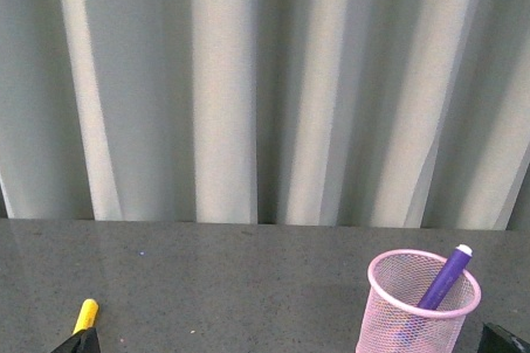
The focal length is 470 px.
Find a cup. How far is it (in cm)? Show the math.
Location: (415, 334)
Edges: (365, 308), (462, 323)
Apparent size = sqrt((462 - 365)**2 + (323 - 308)**2) = 98 px
Real size ~ 7.7 cm
Distance = focal length * real size / apparent size = 470 * 7.7 / 98 = 36.9 cm
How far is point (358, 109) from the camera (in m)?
0.610
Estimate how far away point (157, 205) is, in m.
0.671
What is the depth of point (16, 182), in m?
0.624
